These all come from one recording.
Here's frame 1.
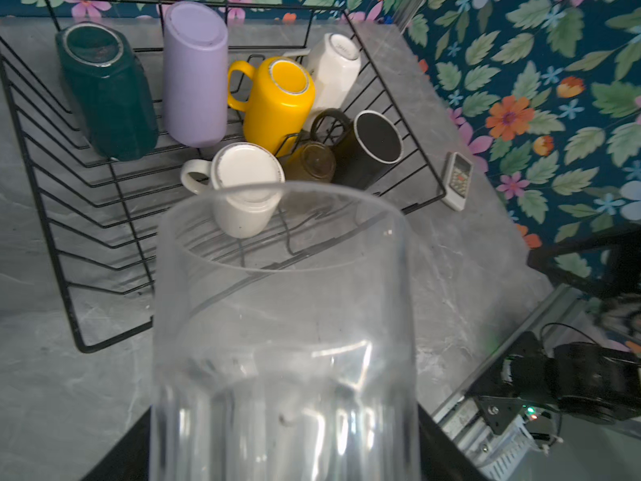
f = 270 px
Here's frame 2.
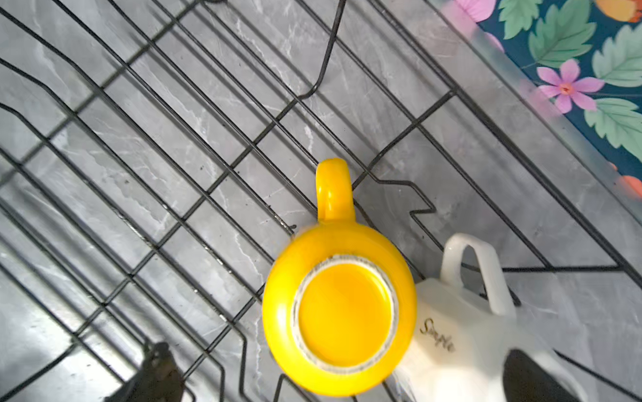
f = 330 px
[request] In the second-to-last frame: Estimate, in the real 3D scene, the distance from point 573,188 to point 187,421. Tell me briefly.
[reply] Straight-line distance, point 573,188 to point 187,421: 80.5 cm.
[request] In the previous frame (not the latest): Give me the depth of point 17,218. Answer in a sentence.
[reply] The distance from the camera to point 17,218 comes out to 26.1 cm.
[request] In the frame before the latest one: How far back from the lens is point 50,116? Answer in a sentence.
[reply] The range from the camera to point 50,116 is 30.7 cm.
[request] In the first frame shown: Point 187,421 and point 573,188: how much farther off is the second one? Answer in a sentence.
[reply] Depth-wise, point 573,188 exceeds point 187,421 by 56.7 cm.
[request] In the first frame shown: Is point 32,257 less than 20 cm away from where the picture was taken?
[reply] No
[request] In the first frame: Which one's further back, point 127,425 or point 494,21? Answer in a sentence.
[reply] Of point 127,425 and point 494,21, the more distant from the viewpoint is point 494,21.
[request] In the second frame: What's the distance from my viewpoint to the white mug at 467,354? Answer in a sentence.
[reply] Relative to the camera, the white mug at 467,354 sits at a depth of 16.6 cm.
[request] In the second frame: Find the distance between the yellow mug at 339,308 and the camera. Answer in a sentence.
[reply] The estimated depth of the yellow mug at 339,308 from the camera is 15.4 cm.
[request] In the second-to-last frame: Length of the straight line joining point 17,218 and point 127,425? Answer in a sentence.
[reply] The Euclidean distance from point 17,218 to point 127,425 measures 24.8 cm.
